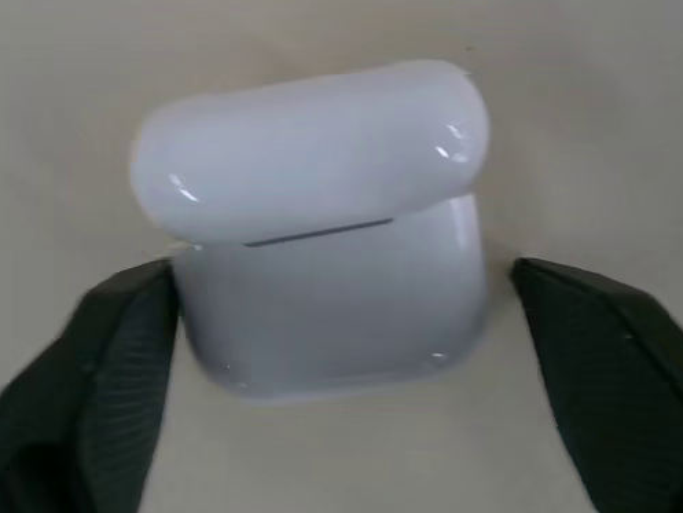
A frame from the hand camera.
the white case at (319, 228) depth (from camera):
8 cm
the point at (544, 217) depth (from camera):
10 cm
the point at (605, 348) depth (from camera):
7 cm
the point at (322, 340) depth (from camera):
9 cm
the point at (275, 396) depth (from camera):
9 cm
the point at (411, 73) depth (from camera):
7 cm
